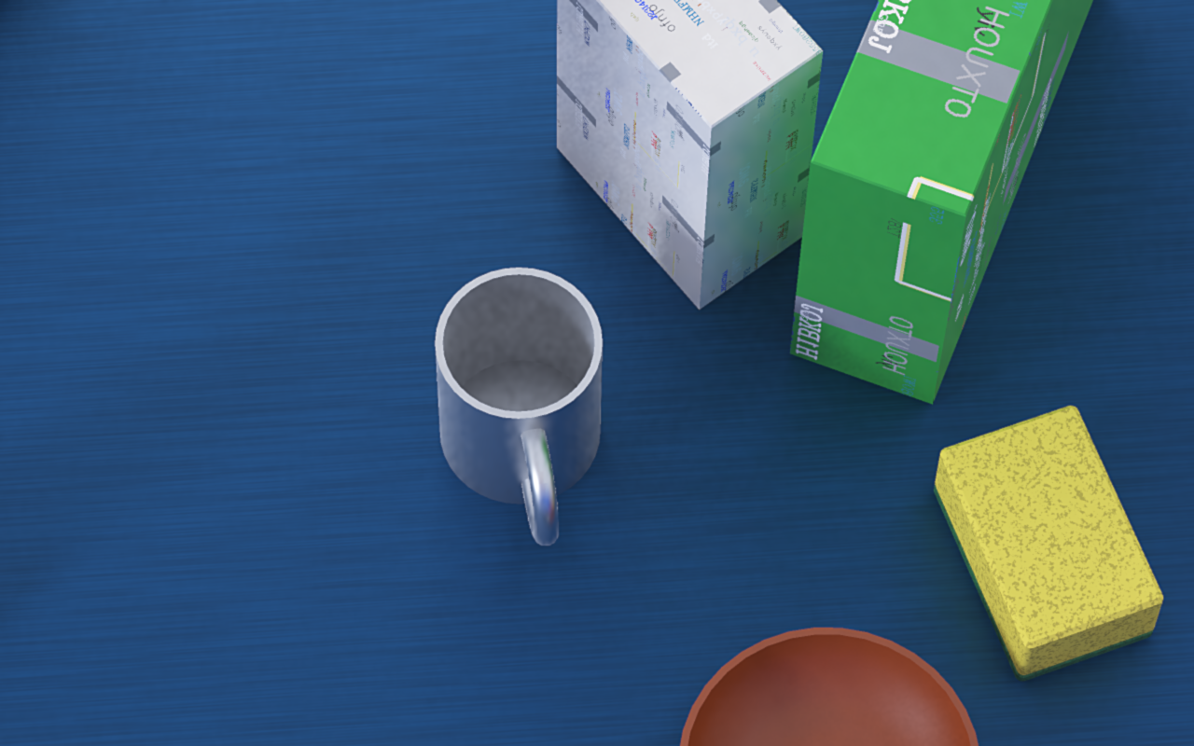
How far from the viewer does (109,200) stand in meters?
1.981

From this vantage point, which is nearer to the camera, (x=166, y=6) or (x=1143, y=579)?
(x=1143, y=579)

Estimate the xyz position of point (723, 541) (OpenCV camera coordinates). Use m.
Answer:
(0.052, 0.070, 1.916)

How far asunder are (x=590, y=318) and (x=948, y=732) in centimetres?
22.0

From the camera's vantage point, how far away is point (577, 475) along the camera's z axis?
192.1 cm

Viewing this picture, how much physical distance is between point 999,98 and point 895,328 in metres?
0.129

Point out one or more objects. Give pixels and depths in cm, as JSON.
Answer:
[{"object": "mug", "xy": [520, 390], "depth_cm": 194.0}, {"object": "box", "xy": [691, 127], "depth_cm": 183.1}]

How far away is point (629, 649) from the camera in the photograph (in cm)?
189.6

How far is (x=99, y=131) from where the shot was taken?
6.544 feet

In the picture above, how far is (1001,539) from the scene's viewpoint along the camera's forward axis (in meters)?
1.875

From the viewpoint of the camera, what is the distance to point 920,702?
1869 mm

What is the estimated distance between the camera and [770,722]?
1.876m

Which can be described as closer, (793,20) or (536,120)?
(793,20)

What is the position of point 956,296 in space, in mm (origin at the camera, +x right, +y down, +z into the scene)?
(145, -31, 1871)

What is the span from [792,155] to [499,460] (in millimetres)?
173

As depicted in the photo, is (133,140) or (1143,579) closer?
(1143,579)

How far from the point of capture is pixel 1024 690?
1.889 m

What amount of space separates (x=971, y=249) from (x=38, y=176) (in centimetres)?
41.0
